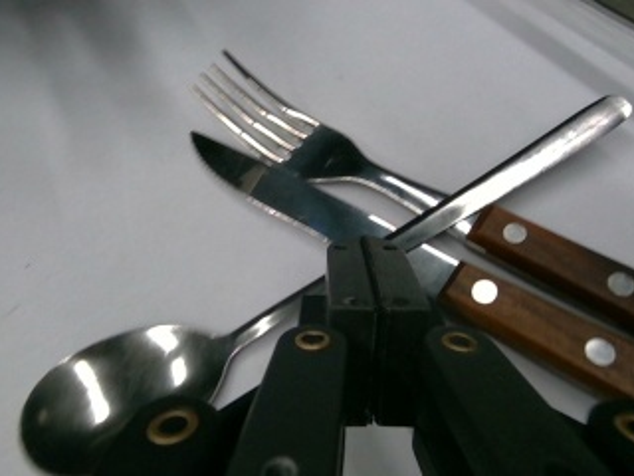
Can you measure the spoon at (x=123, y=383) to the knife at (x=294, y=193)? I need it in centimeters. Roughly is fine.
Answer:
7 centimeters
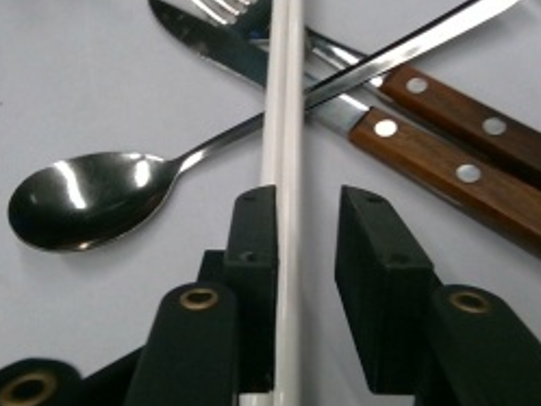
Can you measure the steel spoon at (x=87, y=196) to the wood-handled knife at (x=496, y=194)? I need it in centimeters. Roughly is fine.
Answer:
12 centimeters
